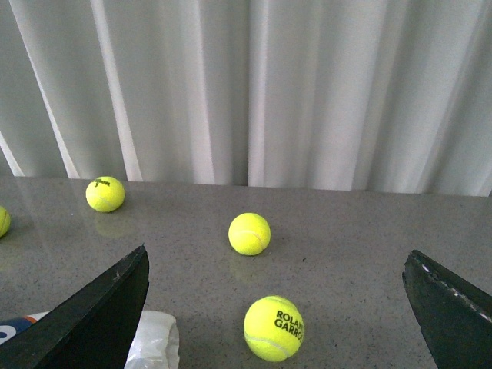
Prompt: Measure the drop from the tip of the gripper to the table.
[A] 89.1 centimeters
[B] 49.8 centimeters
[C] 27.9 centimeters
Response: C

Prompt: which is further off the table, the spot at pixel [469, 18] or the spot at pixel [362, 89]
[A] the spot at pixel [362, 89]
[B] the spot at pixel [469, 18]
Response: B

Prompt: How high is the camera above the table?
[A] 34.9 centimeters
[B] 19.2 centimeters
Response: A

